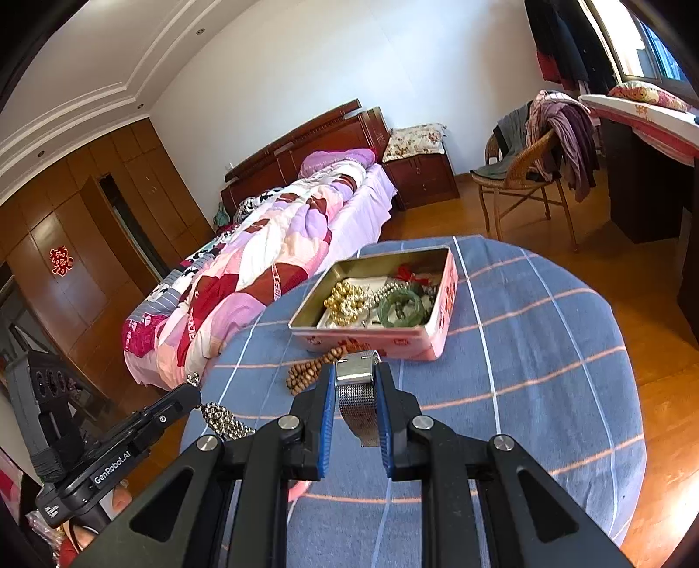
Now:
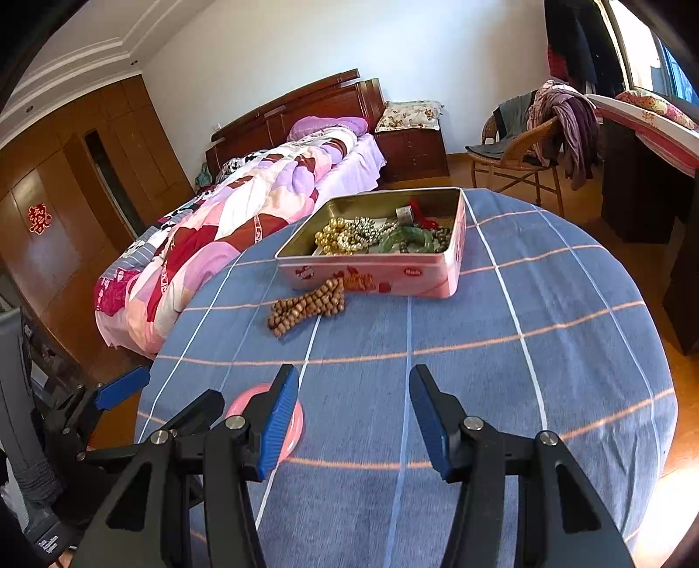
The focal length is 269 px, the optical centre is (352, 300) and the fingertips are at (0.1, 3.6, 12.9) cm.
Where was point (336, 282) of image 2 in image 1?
[340, 350]
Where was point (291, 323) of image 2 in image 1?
[305, 385]
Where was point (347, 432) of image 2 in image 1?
[349, 474]
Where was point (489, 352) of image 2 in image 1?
[465, 410]
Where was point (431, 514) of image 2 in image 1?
[406, 538]
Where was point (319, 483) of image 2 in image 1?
[326, 513]
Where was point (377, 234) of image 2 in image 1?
[376, 298]
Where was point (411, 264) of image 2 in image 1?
[399, 337]
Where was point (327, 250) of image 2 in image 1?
[334, 314]
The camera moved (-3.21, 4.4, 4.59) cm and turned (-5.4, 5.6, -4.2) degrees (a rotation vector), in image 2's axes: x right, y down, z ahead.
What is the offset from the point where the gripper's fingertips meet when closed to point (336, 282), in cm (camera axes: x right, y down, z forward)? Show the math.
In image 1: (340, 350)
Lens distortion: small
Without the rotation = (340, 350) rotated by (5.4, -5.6, 4.2) degrees = (311, 323)
Parallax in y = 323 − 282 = 41 px
Pixels from centre = 323 − 300 = 23 px
Depth = (focal length × move down − pixels from centre × move ahead) ÷ parallax = (269 × 4.4 − 23 × 4.59) ÷ 41 = (1183.6 − 105.57) ÷ 41 = 1078.03 ÷ 41 = 26.3 cm
Right of the camera = (x − centre x) × depth ÷ focal length = (336 − 352) × 26.3 ÷ 269 = -1.6 cm
Down from the camera = (y − centre y) × depth ÷ focal length = (282 − 300) × 26.3 ÷ 269 = -1.8 cm
From the fingertips = (right, down, depth) − fingertips = (-1.6, -1.8, 26.3) − (0.1, 3.6, 12.9) = (-1.7, -5.4, 13.4) cm
Is that point where the fingertips would close? no
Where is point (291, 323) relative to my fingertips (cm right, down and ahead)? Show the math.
In image 1: (305, 385)
Lens distortion: too large to triangulate
Estimated depth ≈ 26.7 cm
Right of the camera ≈ -6.2 cm
Down from the camera ≈ 2.2 cm
From the fingertips = (right, down, depth) − fingertips = (-6.2, 2.2, 26.7) − (0.1, 3.6, 12.9) = (-6.3, -1.4, 13.8) cm
Is that point where the fingertips would close? no
